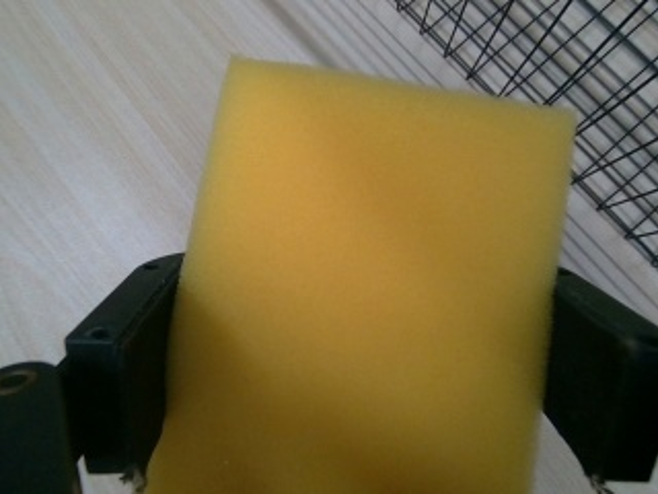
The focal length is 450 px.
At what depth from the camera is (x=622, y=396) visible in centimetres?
6.9

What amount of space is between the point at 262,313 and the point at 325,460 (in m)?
0.03

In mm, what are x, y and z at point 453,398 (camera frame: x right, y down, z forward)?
(22, 27, 80)

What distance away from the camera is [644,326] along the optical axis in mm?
71

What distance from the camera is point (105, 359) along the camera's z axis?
0.208 ft

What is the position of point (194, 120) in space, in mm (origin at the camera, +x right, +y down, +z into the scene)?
(-54, -50, 174)

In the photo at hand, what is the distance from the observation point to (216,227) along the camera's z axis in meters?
0.08

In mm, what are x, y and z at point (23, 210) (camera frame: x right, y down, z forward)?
(-122, -14, 170)

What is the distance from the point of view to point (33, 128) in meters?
0.17

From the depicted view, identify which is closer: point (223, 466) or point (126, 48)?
point (223, 466)

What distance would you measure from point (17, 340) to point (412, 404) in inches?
6.25

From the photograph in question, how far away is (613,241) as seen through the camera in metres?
0.16

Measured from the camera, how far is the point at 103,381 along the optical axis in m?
0.06

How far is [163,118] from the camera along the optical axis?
0.17 metres

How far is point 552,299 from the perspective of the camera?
85 millimetres

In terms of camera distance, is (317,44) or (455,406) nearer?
(455,406)

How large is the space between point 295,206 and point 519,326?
4.6 centimetres

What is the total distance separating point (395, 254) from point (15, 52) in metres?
0.19

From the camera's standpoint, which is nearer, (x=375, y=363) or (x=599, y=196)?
(x=375, y=363)

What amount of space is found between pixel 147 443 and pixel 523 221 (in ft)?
0.25

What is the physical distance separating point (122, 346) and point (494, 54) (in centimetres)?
16.9

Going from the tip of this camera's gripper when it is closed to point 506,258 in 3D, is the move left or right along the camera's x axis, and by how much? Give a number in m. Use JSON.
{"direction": "right", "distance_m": 0.030}

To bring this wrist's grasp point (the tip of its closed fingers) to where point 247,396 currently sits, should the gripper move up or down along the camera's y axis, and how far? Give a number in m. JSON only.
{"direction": "down", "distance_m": 0.019}

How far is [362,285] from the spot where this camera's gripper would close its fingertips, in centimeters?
3.2

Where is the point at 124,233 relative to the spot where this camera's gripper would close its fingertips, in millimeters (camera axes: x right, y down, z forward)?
(-82, -14, 56)
